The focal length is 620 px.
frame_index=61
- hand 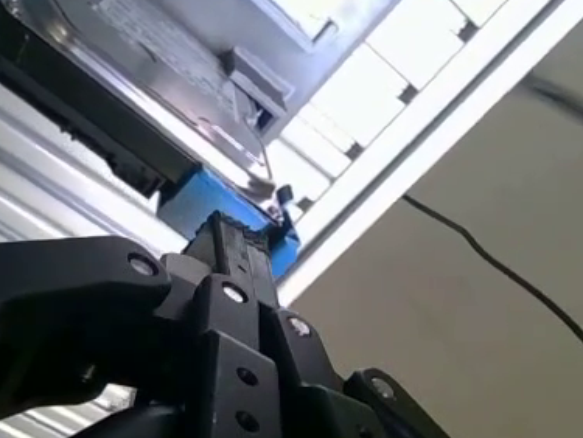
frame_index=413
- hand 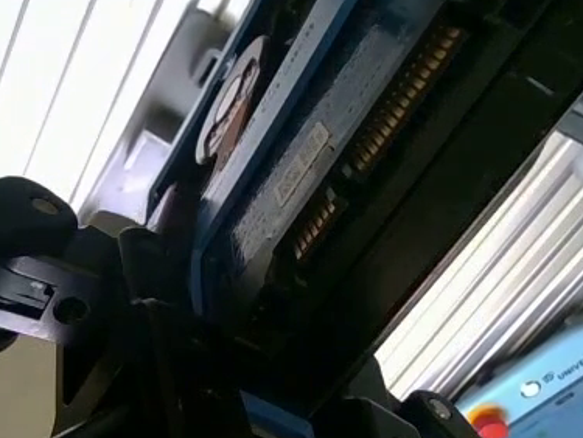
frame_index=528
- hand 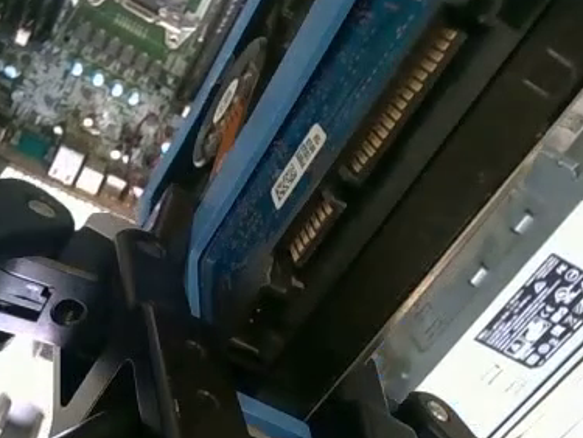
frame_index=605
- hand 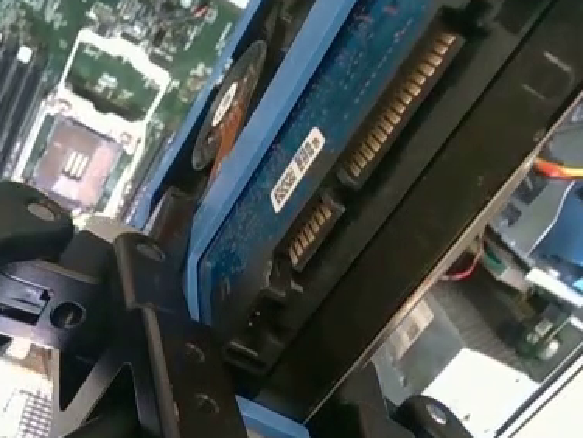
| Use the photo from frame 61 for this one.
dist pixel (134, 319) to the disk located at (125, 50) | 106mm. |
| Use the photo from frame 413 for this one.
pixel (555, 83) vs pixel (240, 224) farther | Pixel (240, 224). |
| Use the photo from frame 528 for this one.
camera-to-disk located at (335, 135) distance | 103mm. |
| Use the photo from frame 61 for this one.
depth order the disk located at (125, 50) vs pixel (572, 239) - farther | Pixel (572, 239). |
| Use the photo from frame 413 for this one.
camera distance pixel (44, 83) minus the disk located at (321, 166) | 322mm. |
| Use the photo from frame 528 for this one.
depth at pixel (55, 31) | 401mm. |
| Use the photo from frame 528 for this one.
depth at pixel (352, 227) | 98mm. |
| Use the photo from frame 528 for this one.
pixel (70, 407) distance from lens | 98mm. |
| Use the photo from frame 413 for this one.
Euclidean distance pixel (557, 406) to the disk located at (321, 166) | 558mm. |
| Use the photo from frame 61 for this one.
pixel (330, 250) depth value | 374mm. |
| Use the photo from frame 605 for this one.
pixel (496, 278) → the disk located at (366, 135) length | 355mm. |
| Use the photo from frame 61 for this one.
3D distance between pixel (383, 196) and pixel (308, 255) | 55mm. |
